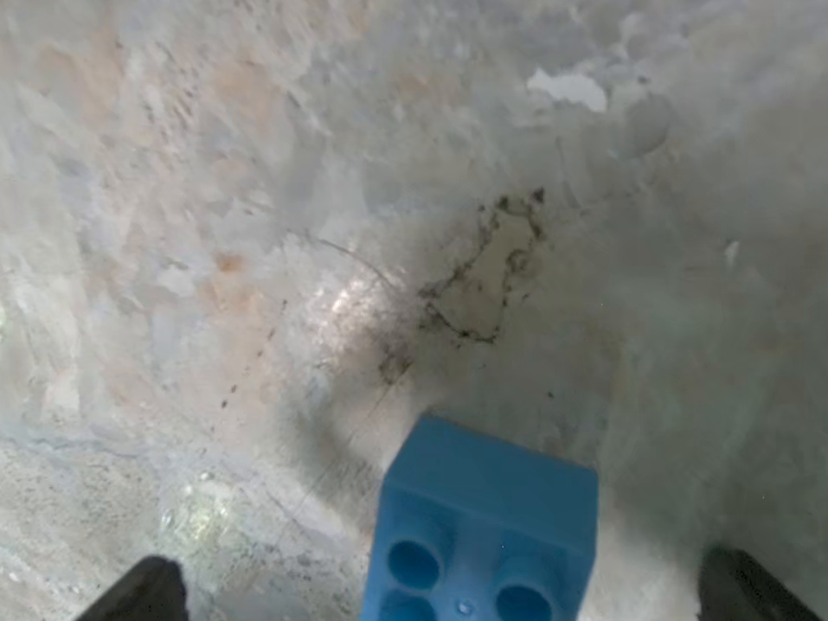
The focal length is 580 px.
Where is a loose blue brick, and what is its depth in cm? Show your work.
Location: (493, 485)
Edges: (372, 543), (581, 603)
Size in pixels = √((581 − 372)² + (603 − 543)²) = 217 px
Physical size ≈ 3.1 cm
Distance = focal length × physical size / size in pixels = 580 × 3.1 / 217 = 8.3 cm
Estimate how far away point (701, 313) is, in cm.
8.6
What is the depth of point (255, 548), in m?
0.121
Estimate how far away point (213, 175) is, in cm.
10.0
